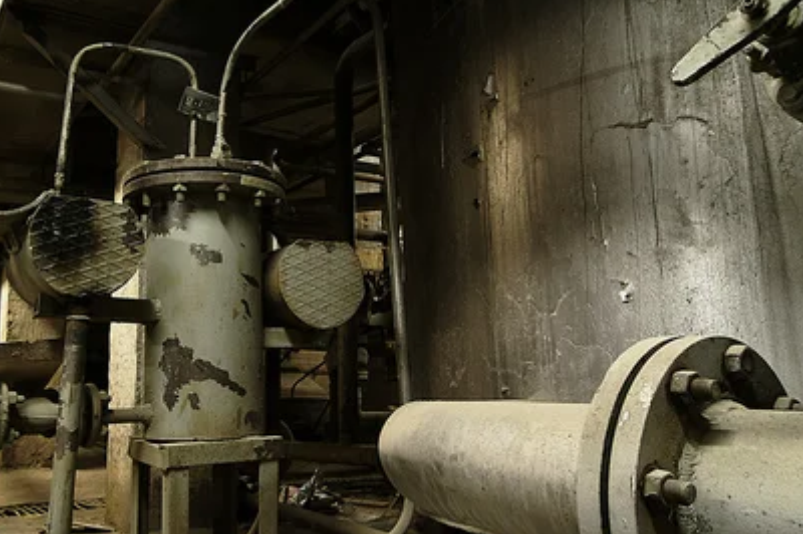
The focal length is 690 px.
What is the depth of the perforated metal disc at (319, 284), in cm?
206.4
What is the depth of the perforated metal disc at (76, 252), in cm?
180.3
